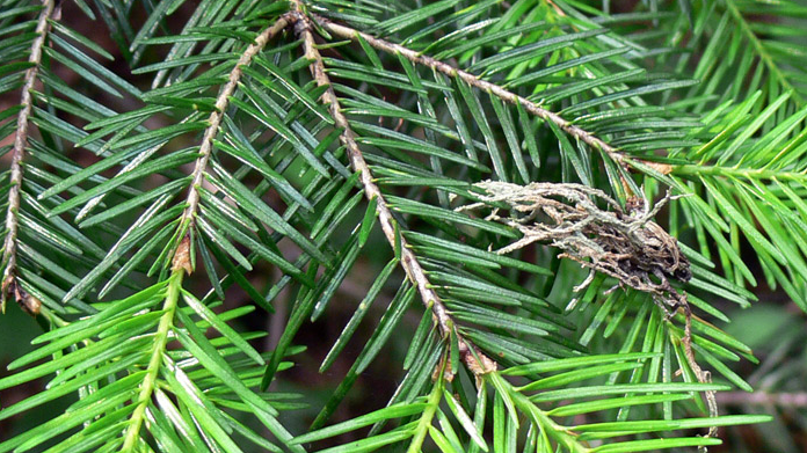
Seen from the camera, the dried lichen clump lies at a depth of 17.9 centimetres.
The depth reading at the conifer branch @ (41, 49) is 19.9 centimetres.
